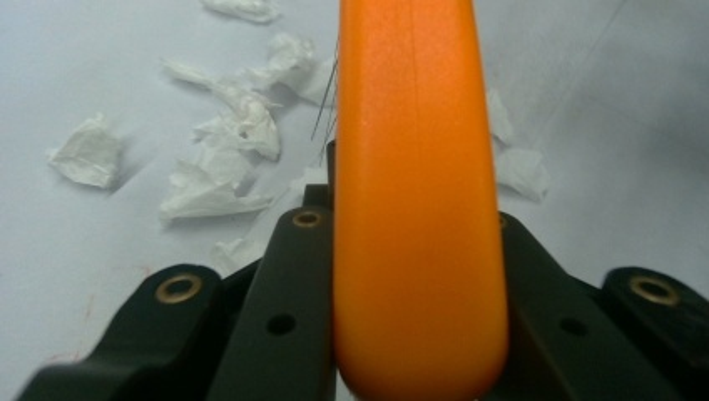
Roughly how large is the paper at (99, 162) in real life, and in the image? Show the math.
Physical size ≈ 3.0 cm
Edge pixels: (72, 135), (115, 179)
Size in pixels = sqrt((115 - 72)^2 + (179 - 135)^2) = 62 px
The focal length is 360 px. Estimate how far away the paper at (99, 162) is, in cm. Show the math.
Depth = focal length * physical size / size in pixels = 360 * 3.0 / 62 = 17.4 cm
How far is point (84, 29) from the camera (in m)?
0.242
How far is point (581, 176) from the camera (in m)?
0.198
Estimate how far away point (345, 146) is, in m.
0.067
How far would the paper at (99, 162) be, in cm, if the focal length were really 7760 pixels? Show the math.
Depth = focal length * physical size / size in pixels = 7760 * 3.0 / 62 = 375.5 cm
